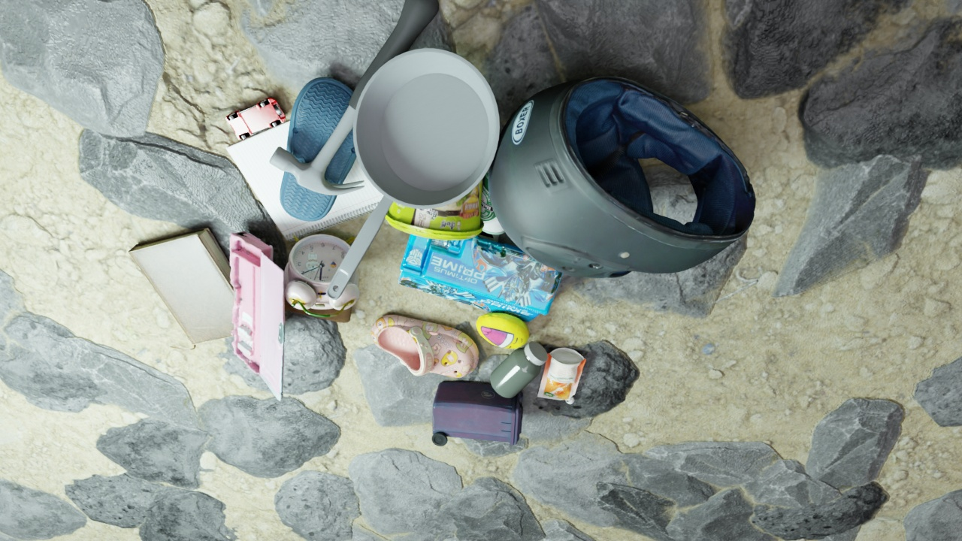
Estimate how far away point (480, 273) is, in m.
1.061
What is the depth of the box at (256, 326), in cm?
111.2
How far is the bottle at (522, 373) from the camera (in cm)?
121.6
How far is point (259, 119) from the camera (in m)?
0.992
